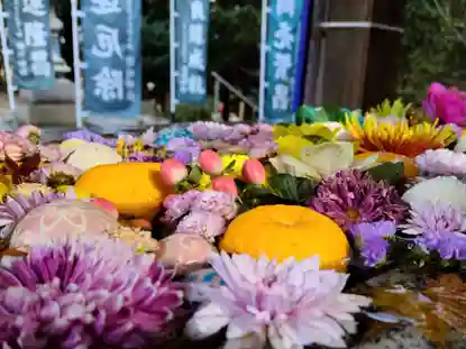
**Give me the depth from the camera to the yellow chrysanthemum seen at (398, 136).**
I'd estimate 24.6 in.

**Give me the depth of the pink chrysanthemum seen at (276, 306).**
I'd estimate 15.3 in.

